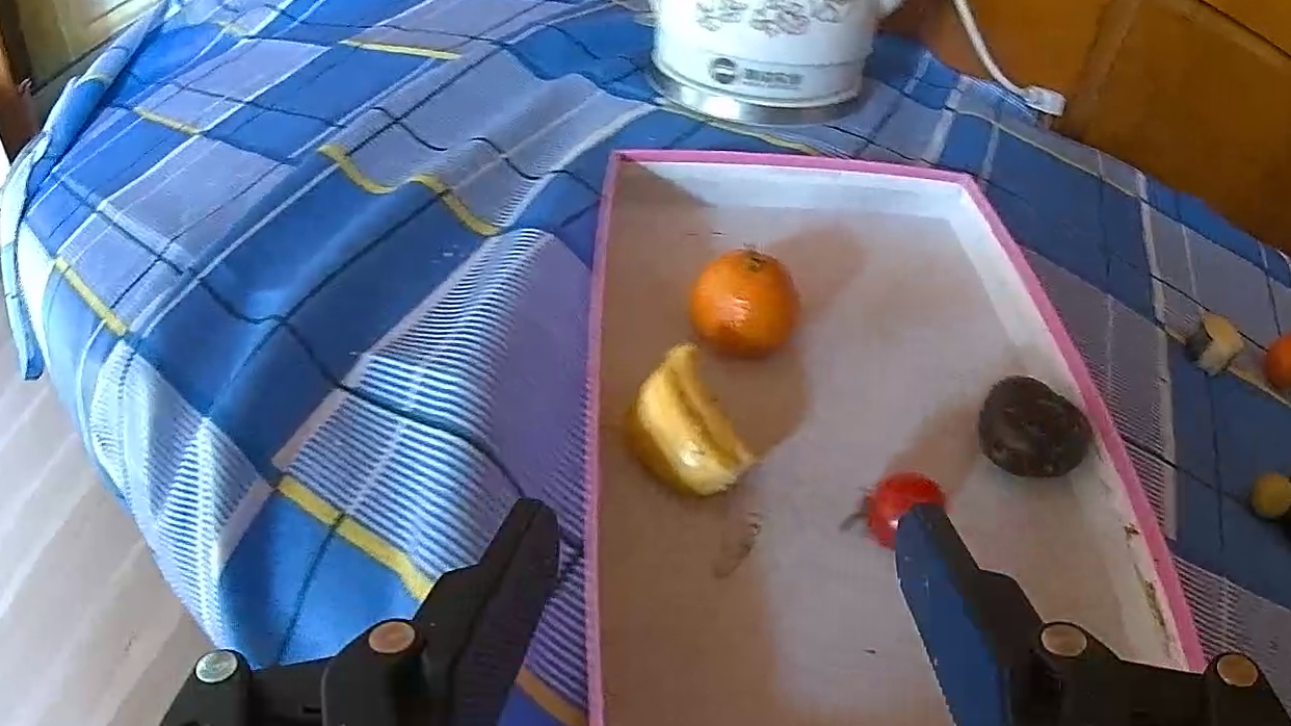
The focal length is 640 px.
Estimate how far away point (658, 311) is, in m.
0.258
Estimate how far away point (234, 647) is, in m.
0.147
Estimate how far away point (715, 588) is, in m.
0.184
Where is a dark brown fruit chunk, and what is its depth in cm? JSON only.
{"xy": [1032, 430], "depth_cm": 20.9}
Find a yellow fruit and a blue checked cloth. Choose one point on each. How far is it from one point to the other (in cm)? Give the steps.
Yellow fruit: pixel (680, 434), depth ≈ 19.3 cm
Blue checked cloth: pixel (299, 232), depth ≈ 26.6 cm
Gap across the image ≈ 21.6 cm
Depth gap = 26.6 - 19.3 = 7.3 cm
Total distance = sqrt(gap across the image^2 + depth gap^2) = sqrt(21.6^2 + 7.3^2) = 22.8 cm
